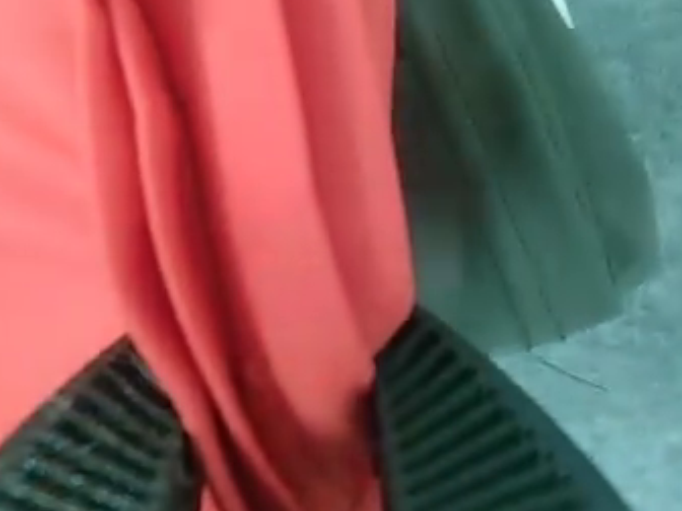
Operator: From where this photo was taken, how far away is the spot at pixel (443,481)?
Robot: 95 mm.
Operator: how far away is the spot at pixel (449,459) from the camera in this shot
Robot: 98 mm.
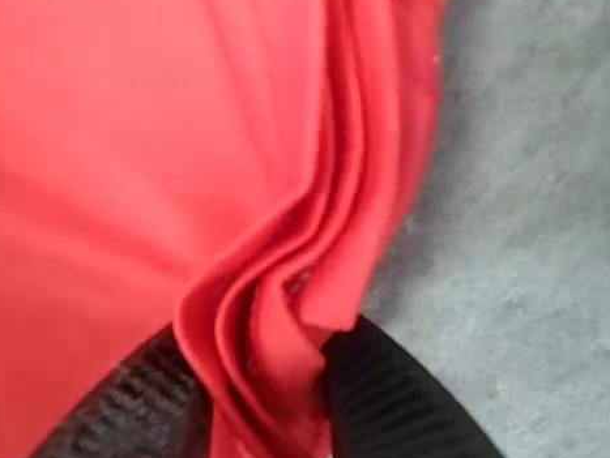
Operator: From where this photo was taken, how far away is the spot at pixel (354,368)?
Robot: 106 mm.
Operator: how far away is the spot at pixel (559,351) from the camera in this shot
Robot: 125 mm.
